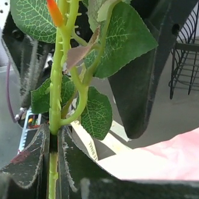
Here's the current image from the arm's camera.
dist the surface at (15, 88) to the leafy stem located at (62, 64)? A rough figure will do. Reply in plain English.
A straight line from the surface at (15, 88) to the leafy stem located at (62, 64) would be 68 centimeters long.
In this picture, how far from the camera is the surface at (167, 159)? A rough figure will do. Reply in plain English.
From where the picture was taken, the surface at (167, 159) is about 47 centimeters away.
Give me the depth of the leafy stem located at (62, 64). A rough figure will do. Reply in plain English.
Looking through the camera, the leafy stem located at (62, 64) is about 11 centimeters away.
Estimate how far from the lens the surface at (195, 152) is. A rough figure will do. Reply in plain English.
From the viewpoint of this photo, the surface at (195, 152) is 48 centimeters away.
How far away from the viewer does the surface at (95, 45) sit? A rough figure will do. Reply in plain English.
The distance between the lens and the surface at (95, 45) is 12 centimeters.
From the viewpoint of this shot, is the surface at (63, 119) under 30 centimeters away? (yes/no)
yes
